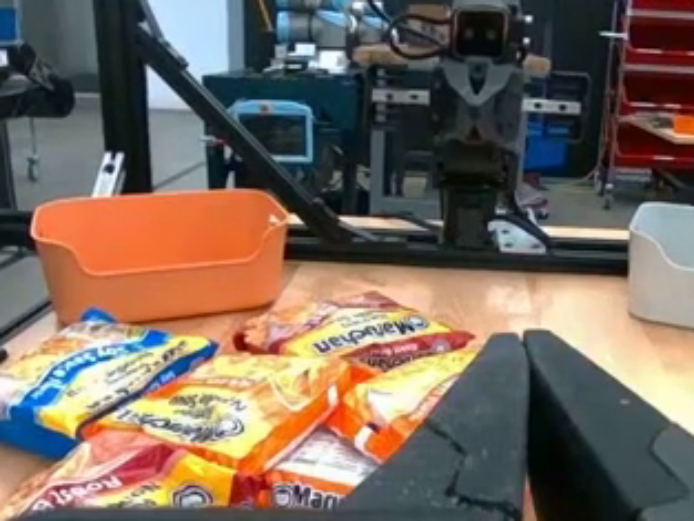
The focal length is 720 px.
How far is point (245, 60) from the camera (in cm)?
531.8
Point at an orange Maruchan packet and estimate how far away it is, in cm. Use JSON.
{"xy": [362, 329], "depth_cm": 50.9}
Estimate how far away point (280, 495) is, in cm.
33.9
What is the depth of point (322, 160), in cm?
288.7
